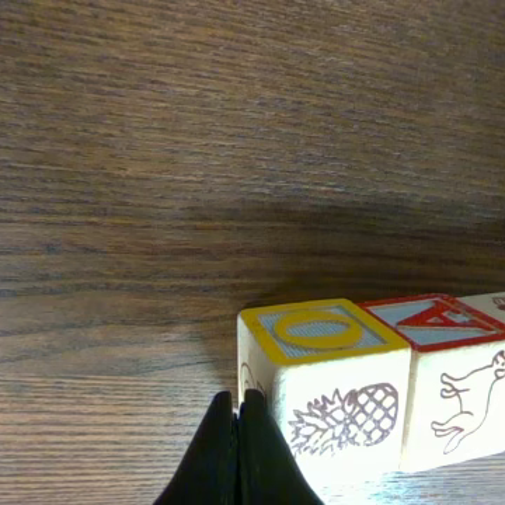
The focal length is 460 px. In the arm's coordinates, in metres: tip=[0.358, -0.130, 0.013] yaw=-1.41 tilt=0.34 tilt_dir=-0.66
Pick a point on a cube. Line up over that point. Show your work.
Cube: at (323, 357)
Going straight down, the gripper lands at: (217, 365)
Offset right in the picture ~ 0.015 m
Offset up in the picture ~ 0.014 m
Picture right, in the arm's axes = (cos(yaw), sin(yaw)) = (cos(-1.41), sin(-1.41)) = (0.160, -0.987)
Picture up, in the arm's axes = (-sin(yaw), cos(yaw)) = (0.987, 0.160)
Move = offset right * picture right + offset up * picture up = 0.015 * (0.160, -0.987) + 0.014 * (0.987, 0.160) = (0.016, -0.013) m
Goal = tip + move = (0.358, -0.130) + (0.016, -0.013) = (0.374, -0.143) m
Length of the move = sqrt(0.016**2 + (-0.013)**2) = 0.021 m
Lined up before moving (within 0.02 m)? 0.021 >= 0.02, so no
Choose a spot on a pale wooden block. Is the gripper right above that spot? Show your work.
Pale wooden block: at (467, 348)
Going straight down, the gripper lands at: (217, 365)
Offset right in the picture ~ 0.049 m
Offset up in the picture ~ 0.012 m
Picture right, in the arm's axes = (cos(yaw), sin(yaw)) = (cos(-1.41), sin(-1.41)) = (0.160, -0.987)
Picture up, in the arm's axes = (-sin(yaw), cos(yaw)) = (0.987, 0.160)
Move = offset right * picture right + offset up * picture up = 0.049 * (0.160, -0.987) + 0.012 * (0.987, 0.160) = (0.020, -0.046) m
Goal = tip + move = (0.358, -0.130) + (0.020, -0.046) = (0.378, -0.176) m
Length of the move = sqrt(0.020**2 + (-0.046)**2) = 0.050 m
Lined up (within 0.02 m)? 0.050 >= 0.02, so no
